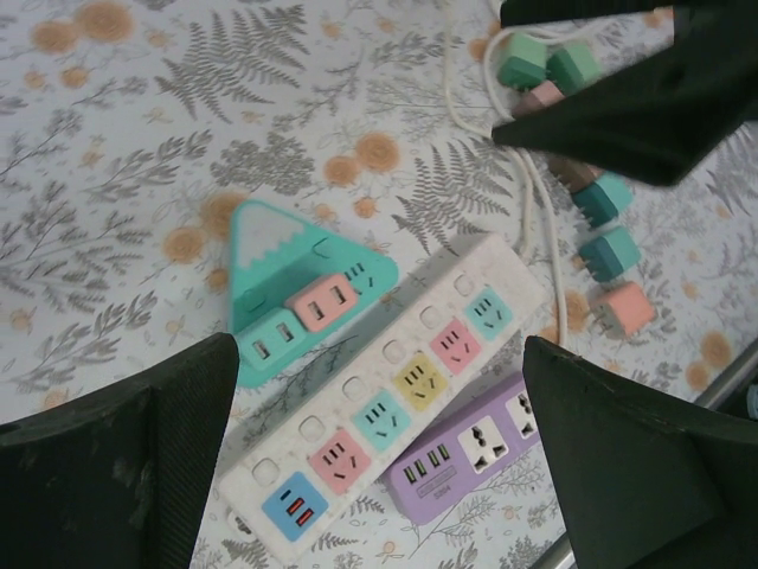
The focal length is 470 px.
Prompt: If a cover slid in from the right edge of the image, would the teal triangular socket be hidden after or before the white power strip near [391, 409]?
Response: after

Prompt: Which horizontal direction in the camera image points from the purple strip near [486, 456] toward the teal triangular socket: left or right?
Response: left

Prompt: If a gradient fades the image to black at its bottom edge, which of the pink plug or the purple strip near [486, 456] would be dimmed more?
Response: the purple strip

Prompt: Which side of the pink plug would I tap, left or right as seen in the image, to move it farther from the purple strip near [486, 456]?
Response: right

